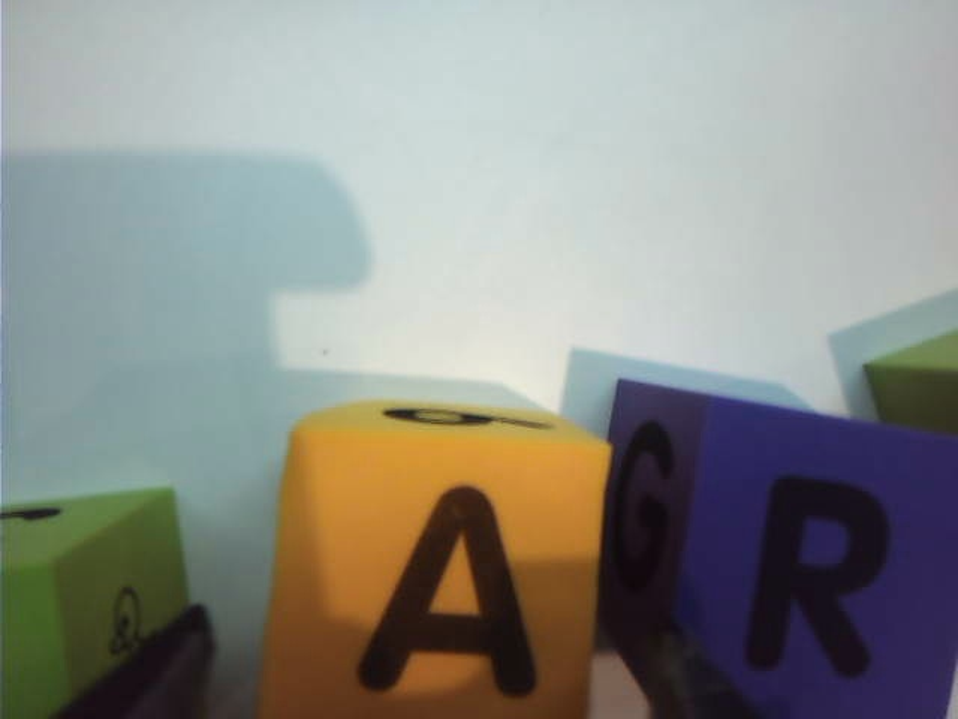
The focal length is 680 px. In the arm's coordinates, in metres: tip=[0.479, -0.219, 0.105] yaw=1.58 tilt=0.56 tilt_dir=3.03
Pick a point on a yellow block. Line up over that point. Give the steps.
Yellow block: at (437, 569)
Going straight down, the gripper lands at: (426, 618)
Error right in the picture ≈ 0.001 m
Error up in the picture ≈ 0.007 m
Picture right, in the arm's axes = (cos(yaw), sin(yaw)) = (cos(1.58), sin(1.58)) = (-0.009, 1.000)
Picture up, in the arm's axes = (-sin(yaw), cos(yaw)) = (-1.000, -0.009)
Move = error right · picture right + error up · picture up = 0.001 · (-0.009, 1.000) + 0.007 · (-1.000, -0.009) = (-0.007, 0.001) m
Target = tip + move = (0.479, -0.219) + (-0.007, 0.001) = (0.472, -0.218) m
Length of the move = √((-0.007)² + 0.001²) = 0.007 m
Lined up before moving (within 0.02 m)? 0.007 < 0.02, so yes
